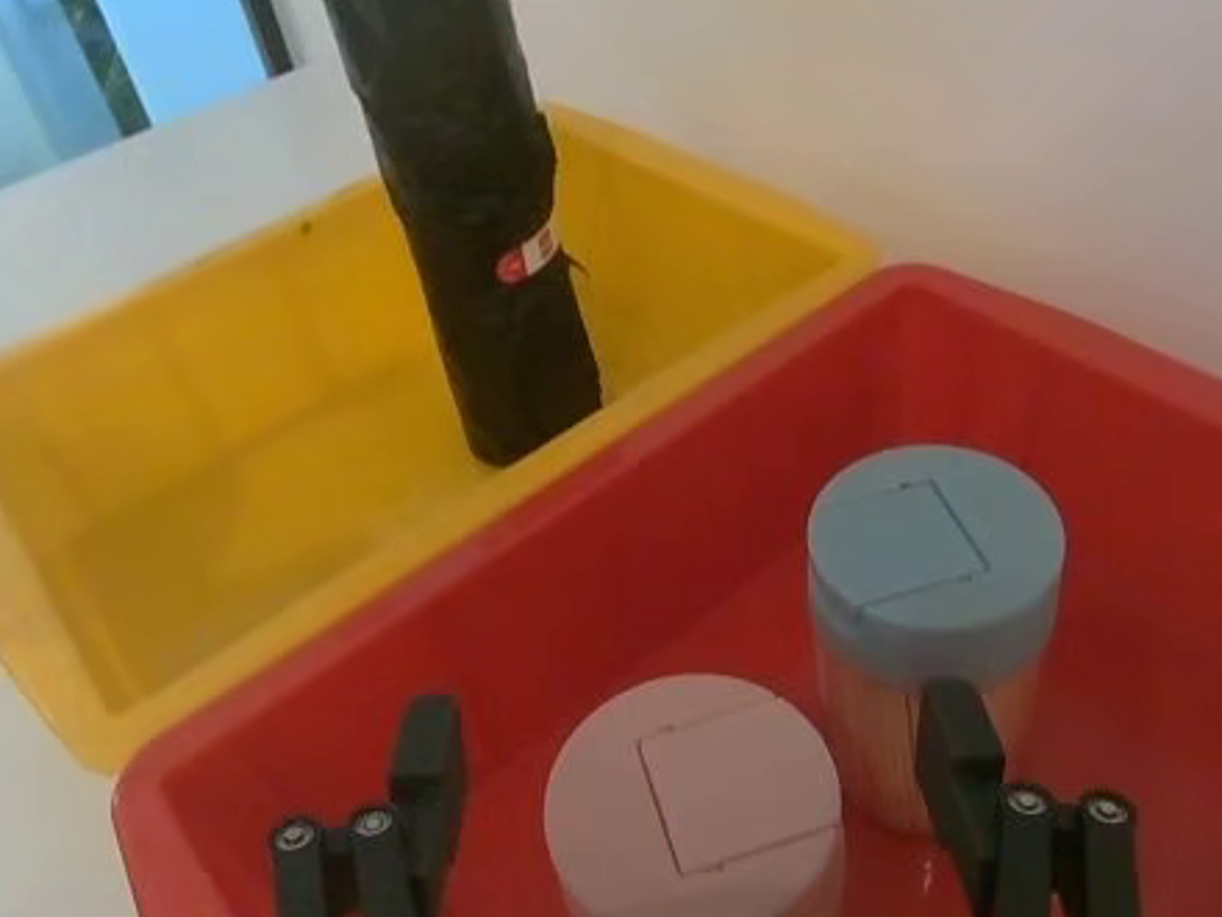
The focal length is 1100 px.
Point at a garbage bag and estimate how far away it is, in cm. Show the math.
Pixel: (467, 193)
Edge pixels: (394, 212), (558, 159)
Size in pixels = √((558 - 394)² + (212 - 159)²) = 172 px
Real size ≈ 4.8 cm
Depth = focal length · real size / size in pixels = 1100 · 4.8 / 172 = 30.7 cm
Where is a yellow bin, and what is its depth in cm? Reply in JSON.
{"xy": [170, 445], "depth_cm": 38.1}
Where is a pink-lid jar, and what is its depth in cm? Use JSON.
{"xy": [687, 815], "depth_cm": 17.9}
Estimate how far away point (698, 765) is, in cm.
18.5
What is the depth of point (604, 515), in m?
0.265
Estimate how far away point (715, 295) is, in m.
0.369
